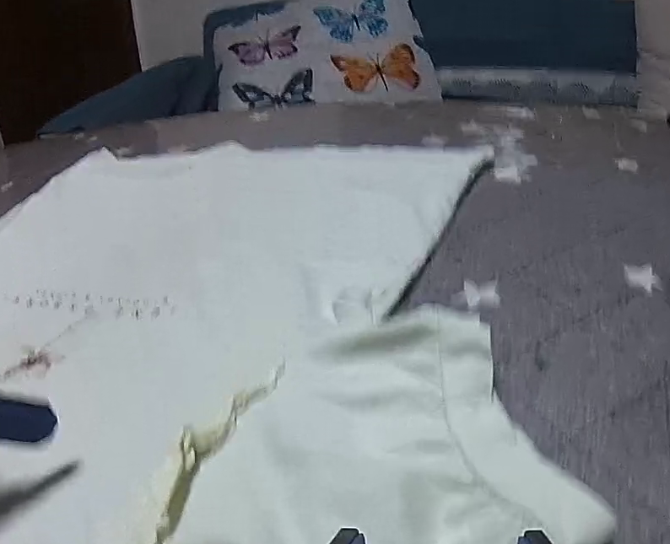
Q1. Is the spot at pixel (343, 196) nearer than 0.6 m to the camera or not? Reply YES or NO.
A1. YES.

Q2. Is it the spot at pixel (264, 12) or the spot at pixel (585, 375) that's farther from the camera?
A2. That would be the spot at pixel (264, 12).

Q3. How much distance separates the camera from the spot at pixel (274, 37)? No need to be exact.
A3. About 1.8 m from the camera.

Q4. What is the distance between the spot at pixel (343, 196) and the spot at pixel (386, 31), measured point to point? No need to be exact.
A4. They're about 1.4 m apart.

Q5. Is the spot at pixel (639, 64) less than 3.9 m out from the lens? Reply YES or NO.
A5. YES.

